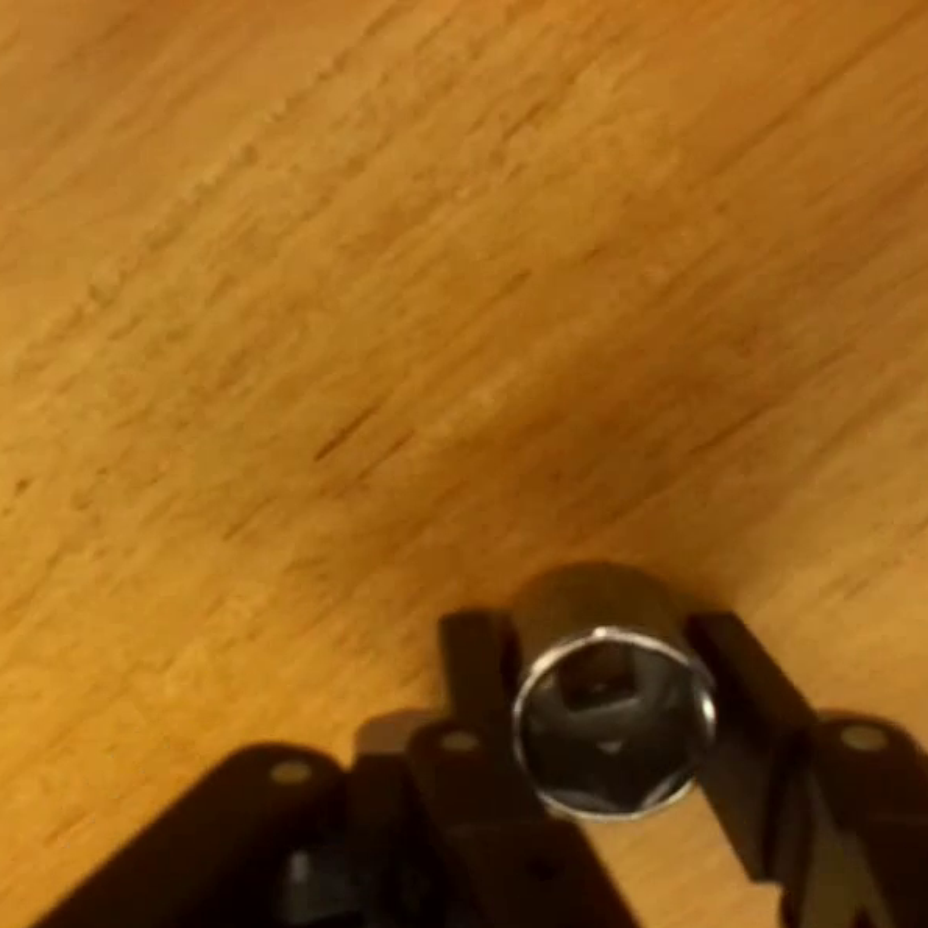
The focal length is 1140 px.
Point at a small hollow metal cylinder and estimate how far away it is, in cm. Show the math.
Location: (613, 696)
Edge pixels: (609, 563), (616, 818)
Size in pixels = √((616 − 609)² + (818 − 563)²) = 255 px
Real size ≈ 3.5 cm
Depth = focal length × real size ÷ size in pixels = 1140 × 3.5 ÷ 255 = 15.6 cm
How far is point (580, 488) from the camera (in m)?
0.161
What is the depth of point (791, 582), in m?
0.164
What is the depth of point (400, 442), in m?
0.161
